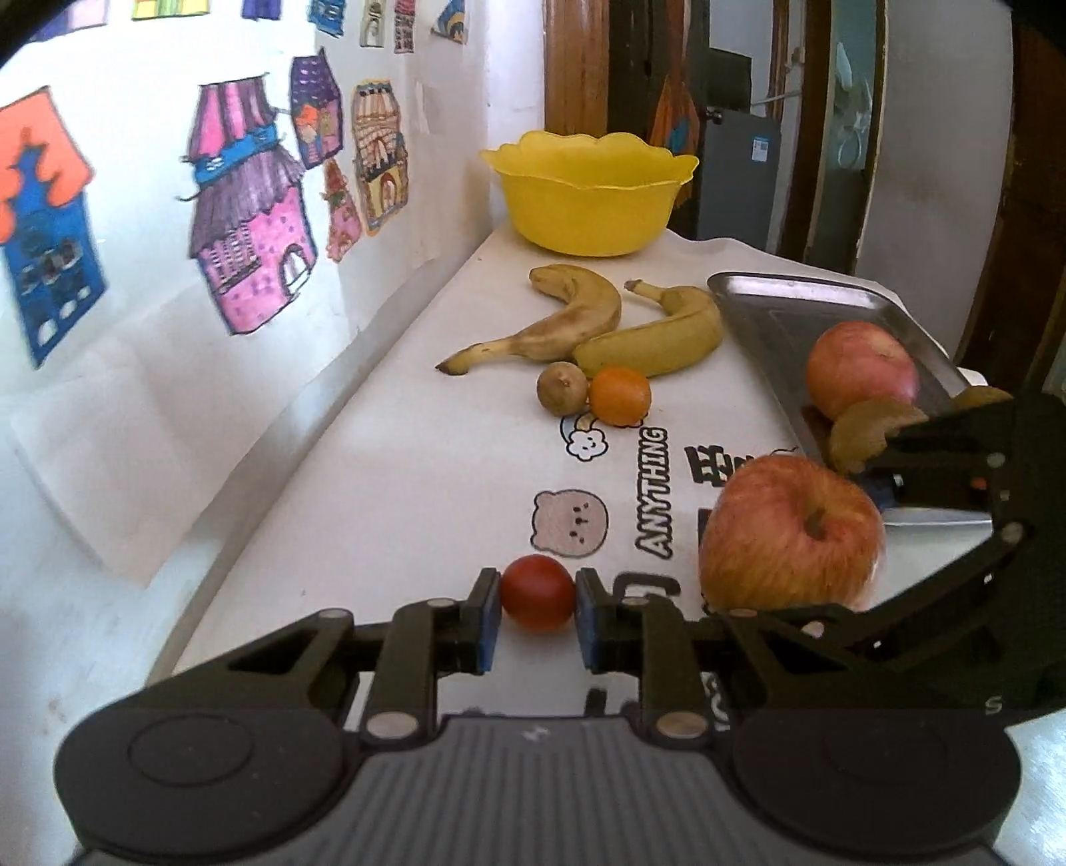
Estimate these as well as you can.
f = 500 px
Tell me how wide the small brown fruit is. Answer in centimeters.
~2.6 cm
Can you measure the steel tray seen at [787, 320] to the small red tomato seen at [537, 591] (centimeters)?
~34.3 cm
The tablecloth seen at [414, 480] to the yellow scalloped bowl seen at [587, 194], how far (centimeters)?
~30.5 cm
